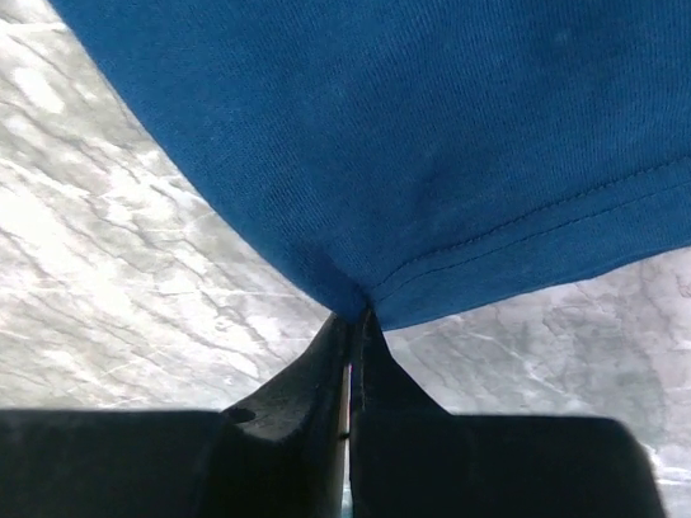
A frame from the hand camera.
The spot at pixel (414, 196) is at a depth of 0.116m.
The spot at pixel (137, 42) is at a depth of 0.092m.
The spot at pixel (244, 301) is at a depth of 0.148m.
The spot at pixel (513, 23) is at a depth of 0.086m.
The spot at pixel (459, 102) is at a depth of 0.098m.
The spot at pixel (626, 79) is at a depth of 0.091m.
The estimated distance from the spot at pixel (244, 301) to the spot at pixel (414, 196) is 0.062m.
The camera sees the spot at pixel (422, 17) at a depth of 0.086m.
